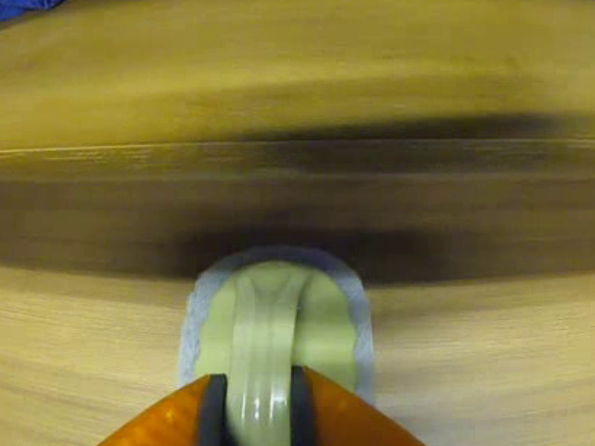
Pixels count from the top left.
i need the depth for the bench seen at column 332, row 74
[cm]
Close to 11.0 cm.

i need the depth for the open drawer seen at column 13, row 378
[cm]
Close to 18.6 cm.

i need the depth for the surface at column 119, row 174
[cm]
Close to 10.6 cm.

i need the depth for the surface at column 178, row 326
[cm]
Close to 20.2 cm.

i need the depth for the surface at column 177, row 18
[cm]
Close to 13.7 cm.

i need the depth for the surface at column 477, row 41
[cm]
Close to 11.7 cm.

